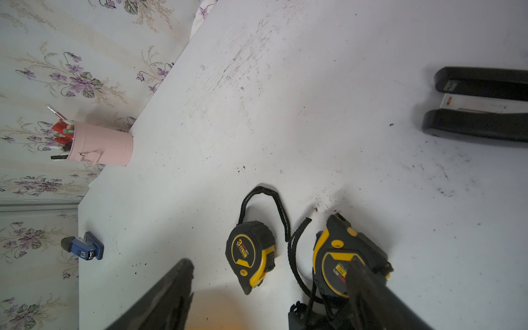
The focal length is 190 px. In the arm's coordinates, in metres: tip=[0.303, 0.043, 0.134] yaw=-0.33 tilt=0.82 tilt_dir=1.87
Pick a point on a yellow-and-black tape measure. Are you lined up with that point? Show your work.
Yellow-and-black tape measure: at (250, 244)
Where the gripper would land, going straight down: (323, 235)
Error right in the picture ≈ -0.085 m
Error up in the picture ≈ -0.017 m
Picture right, in the arm's axes = (cos(yaw), sin(yaw)) = (cos(-0.33), sin(-0.33)) = (0.946, -0.324)
Picture up, in the arm's axes = (-sin(yaw), cos(yaw)) = (0.324, 0.946)
Move = error right · picture right + error up · picture up = -0.085 · (0.946, -0.324) + (-0.017) · (0.324, 0.946) = (-0.086, 0.011) m
Target = tip + move = (0.303, 0.043) + (-0.086, 0.011) = (0.217, 0.054) m
Distance to move = √((-0.086)² + 0.011²) = 0.087 m
Lined up (within 0.02 m)? 0.087 ≥ 0.02, so no
